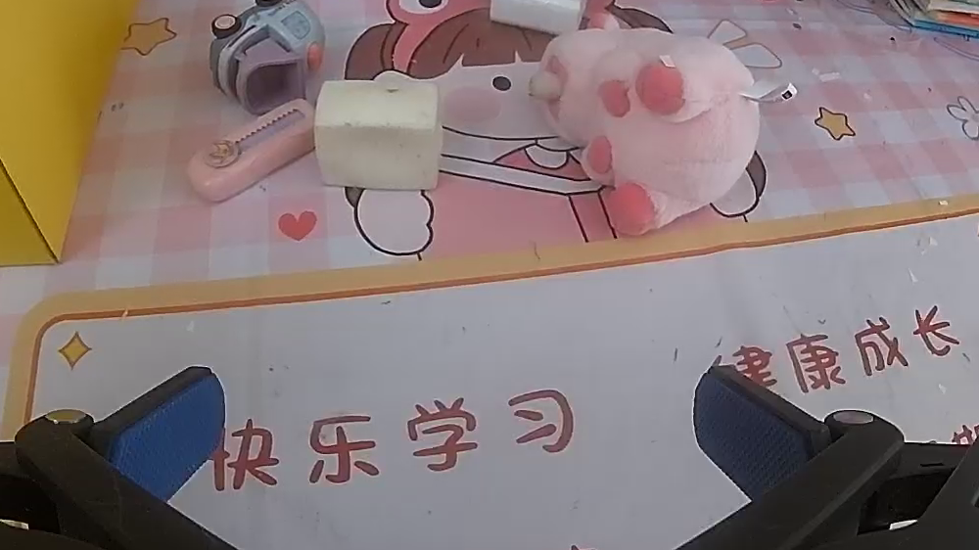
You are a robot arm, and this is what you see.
**Trimming the picture from its left side, which would disappear sooner: the pink plush pig or the white block at [379, 133]?**
the white block

**If the white block at [379, 133] were packed so it is in the same image column as the pink plush pig, would that mean pushing it left?**
no

